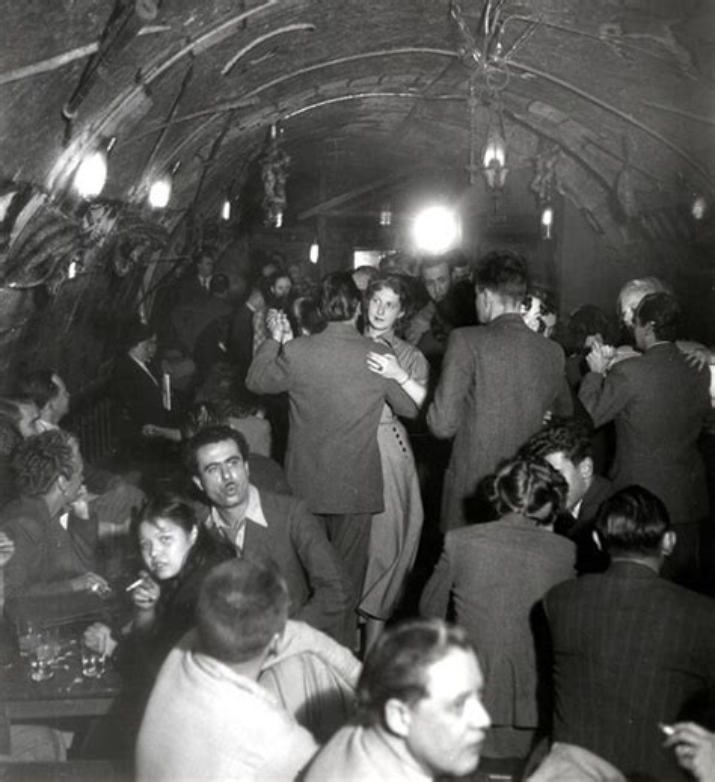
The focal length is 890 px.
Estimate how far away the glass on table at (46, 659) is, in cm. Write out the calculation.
Opposite edges: (47, 630), (40, 682)
True span ≈ 21.3 cm
Span in the image = √((47 - 40)² + (682 - 630)²) = 52 px
Distance from the camera = focal length · true span / span in the image = 890 · 21.3 / 52 = 364.6 cm
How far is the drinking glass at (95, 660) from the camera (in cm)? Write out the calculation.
Opposite edges: (90, 647), (90, 679)
True span ≈ 12.7 cm
Span in the image = 679 - 647 = 32 px
Distance from the camera = focal length · true span / span in the image = 890 · 12.7 / 32 = 353.2 cm
